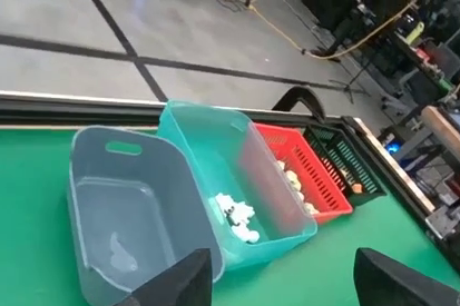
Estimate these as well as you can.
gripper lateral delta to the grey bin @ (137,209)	left: 12.0 cm
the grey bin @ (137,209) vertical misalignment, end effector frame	down: 6.8 cm
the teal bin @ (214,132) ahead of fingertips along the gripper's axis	36.8 cm
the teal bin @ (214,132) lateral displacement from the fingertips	left: 5.8 cm
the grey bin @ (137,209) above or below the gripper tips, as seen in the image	above
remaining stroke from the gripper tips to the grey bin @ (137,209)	22.7 cm
